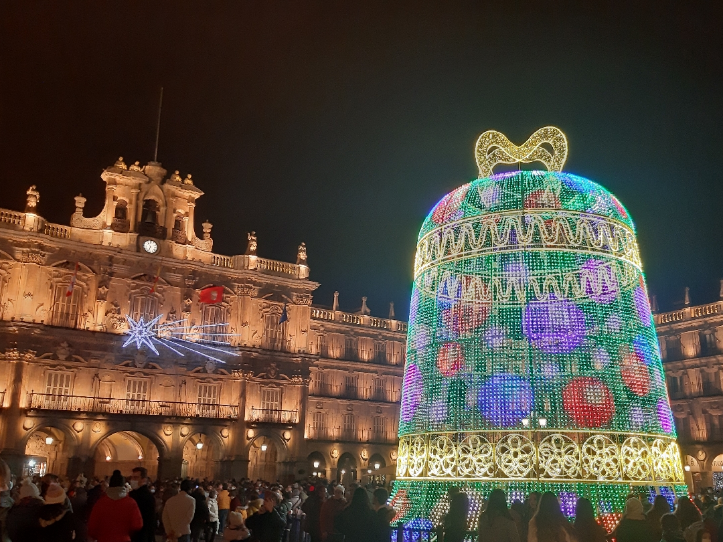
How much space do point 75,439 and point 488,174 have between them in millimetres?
24845

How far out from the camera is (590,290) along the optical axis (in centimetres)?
1269

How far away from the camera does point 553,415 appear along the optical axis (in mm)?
11226

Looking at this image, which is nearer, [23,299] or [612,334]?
[612,334]

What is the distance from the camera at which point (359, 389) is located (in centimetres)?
4548

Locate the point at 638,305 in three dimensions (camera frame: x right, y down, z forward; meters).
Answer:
(4.74, 0.59, 12.14)

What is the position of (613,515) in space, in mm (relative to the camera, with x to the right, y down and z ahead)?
(3845, 3730, 10814)

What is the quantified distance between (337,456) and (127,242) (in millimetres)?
17744

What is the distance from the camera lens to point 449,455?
38.4 feet

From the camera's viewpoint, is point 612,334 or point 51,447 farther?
point 51,447

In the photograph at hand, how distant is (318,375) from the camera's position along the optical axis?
4392 centimetres

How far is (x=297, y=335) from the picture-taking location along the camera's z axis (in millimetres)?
39218

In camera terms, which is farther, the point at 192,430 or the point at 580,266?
the point at 192,430

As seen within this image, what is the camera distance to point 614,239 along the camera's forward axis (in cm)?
1217

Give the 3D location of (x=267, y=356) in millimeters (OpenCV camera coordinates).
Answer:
(-4927, 4515, 37522)

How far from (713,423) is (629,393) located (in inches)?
1372

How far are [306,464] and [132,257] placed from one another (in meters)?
14.0

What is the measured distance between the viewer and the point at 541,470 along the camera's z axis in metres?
11.1

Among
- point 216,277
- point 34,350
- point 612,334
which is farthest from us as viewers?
point 216,277

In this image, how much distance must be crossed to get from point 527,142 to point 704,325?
3497 cm

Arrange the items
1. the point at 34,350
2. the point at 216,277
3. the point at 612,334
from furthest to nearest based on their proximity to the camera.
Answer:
1. the point at 216,277
2. the point at 34,350
3. the point at 612,334

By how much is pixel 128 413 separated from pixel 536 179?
25.7 metres

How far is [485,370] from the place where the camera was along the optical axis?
1158 cm
